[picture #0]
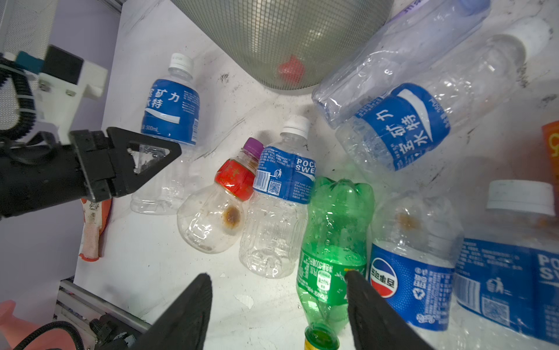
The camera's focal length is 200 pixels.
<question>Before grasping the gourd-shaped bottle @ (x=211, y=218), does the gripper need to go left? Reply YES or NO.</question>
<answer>YES</answer>
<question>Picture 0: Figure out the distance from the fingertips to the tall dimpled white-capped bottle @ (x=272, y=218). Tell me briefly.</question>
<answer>Distance is 4.1 inches.</answer>
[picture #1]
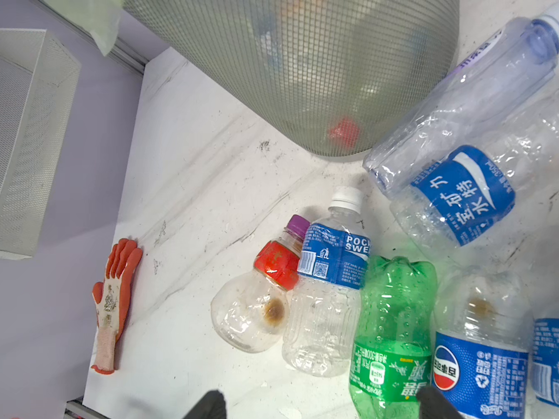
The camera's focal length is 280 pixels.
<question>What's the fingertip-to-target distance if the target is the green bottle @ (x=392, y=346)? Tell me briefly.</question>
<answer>About 5.0 inches from the green bottle @ (x=392, y=346).</answer>
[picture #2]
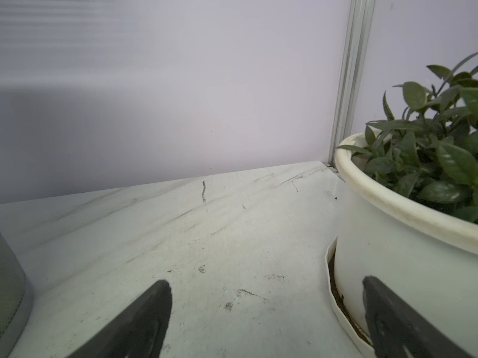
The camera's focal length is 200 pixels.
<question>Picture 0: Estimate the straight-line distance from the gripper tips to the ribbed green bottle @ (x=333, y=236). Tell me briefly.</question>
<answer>Looks like 3.7 inches.</answer>
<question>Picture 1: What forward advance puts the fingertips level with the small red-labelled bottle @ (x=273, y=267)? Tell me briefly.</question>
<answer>7.3 inches forward.</answer>
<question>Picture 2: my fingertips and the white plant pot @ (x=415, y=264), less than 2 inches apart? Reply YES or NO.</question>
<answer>NO</answer>
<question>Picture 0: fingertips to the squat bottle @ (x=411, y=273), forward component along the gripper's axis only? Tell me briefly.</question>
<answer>1.3 inches ahead.</answer>
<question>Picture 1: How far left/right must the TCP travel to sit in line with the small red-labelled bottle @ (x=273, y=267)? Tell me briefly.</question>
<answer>1.7 inches to the left, roughly.</answer>
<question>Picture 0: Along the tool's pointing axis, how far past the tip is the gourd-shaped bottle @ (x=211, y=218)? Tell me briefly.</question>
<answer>4.3 inches or so.</answer>
